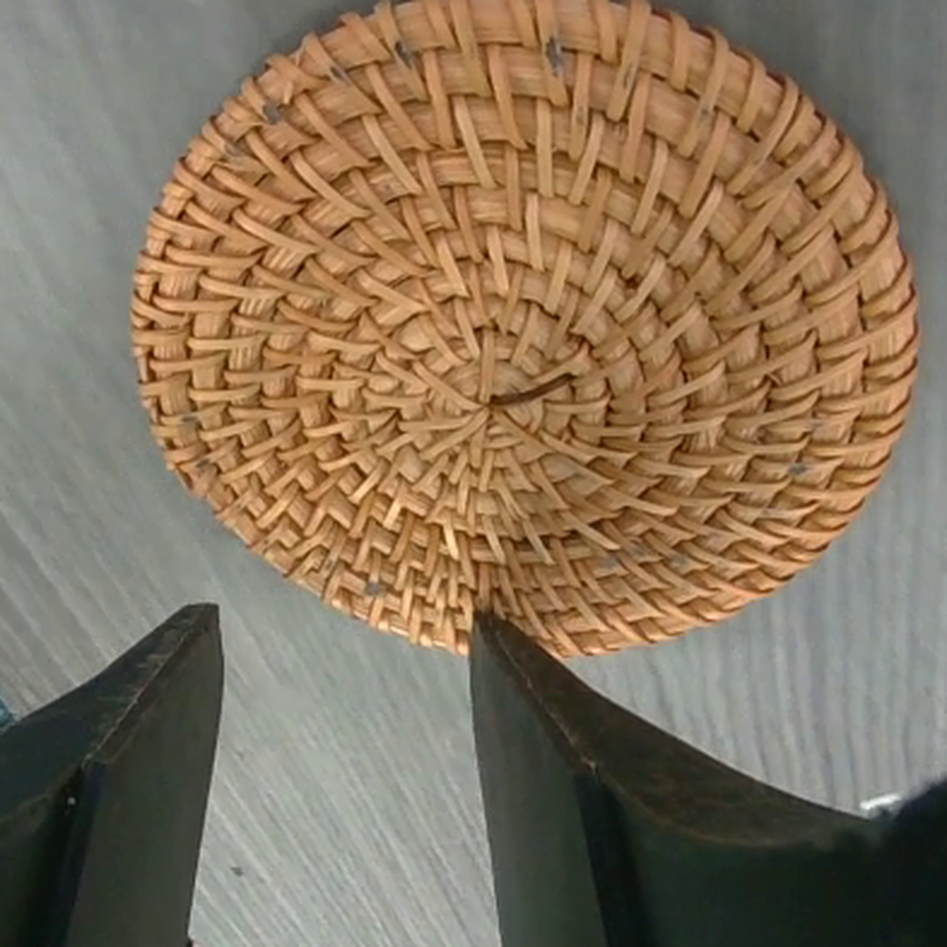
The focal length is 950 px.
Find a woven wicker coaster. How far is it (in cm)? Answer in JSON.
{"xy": [528, 297], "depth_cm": 11.9}
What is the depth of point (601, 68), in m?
0.100
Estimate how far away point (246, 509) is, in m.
0.143
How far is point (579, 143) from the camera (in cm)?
10.5
